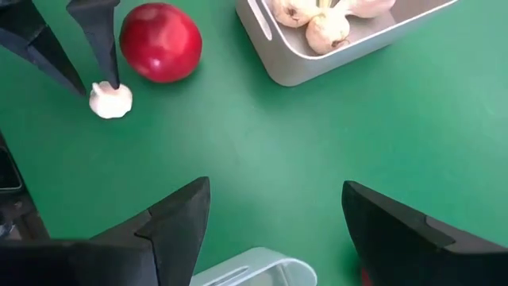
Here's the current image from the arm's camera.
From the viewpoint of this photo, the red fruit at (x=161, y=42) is 212 millimetres away.
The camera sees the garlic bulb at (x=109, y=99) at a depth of 222 millimetres.
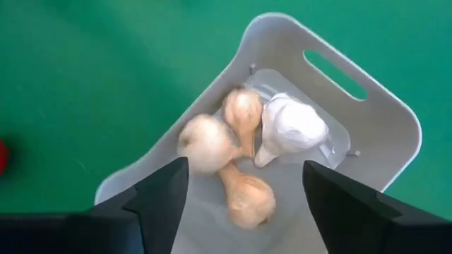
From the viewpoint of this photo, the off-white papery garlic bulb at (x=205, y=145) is 171 millimetres away.
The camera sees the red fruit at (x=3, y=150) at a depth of 245 millimetres.
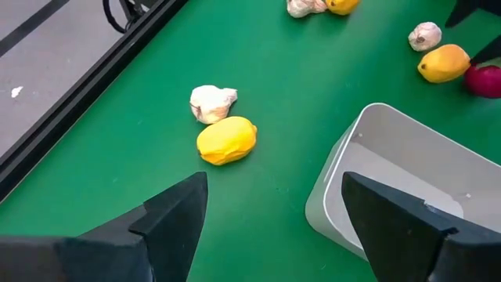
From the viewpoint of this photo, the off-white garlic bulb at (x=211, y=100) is 281 millimetres away.
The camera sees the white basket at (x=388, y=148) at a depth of 305 millimetres.
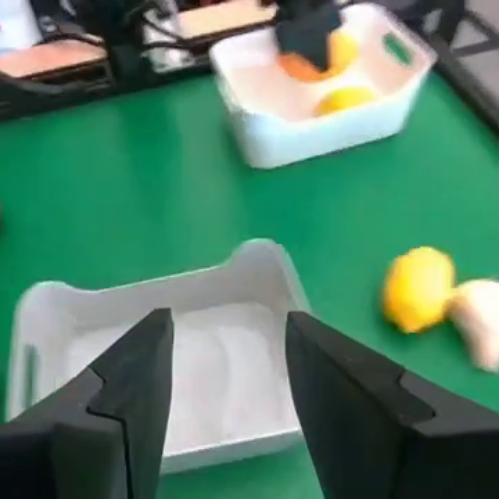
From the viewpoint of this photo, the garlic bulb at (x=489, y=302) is 321 millimetres away.
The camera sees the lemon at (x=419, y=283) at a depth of 336 millimetres.
